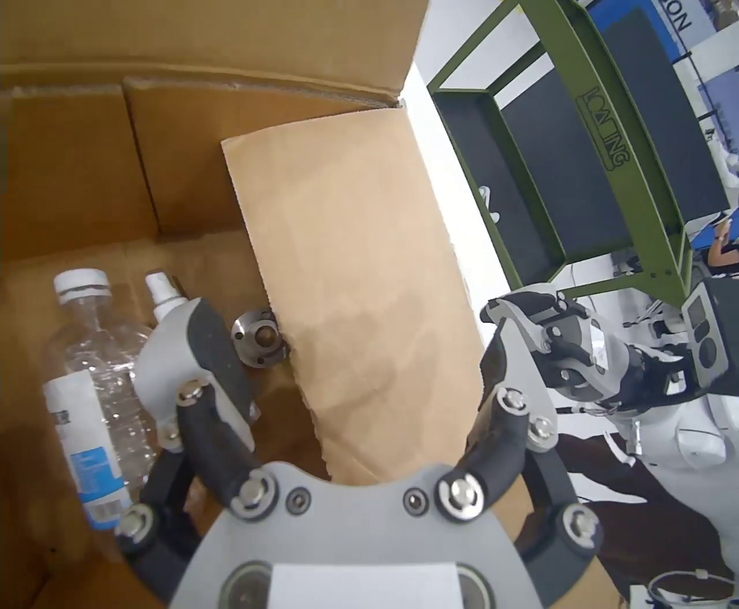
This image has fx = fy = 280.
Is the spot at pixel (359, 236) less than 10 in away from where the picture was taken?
Yes.

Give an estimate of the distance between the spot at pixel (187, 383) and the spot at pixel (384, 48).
7.6 in.

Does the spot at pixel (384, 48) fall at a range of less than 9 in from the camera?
Yes.

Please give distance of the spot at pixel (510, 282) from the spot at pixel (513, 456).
31.9 in.

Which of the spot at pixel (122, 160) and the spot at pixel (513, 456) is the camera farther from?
The spot at pixel (122, 160).

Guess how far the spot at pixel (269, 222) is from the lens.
6.0 in.

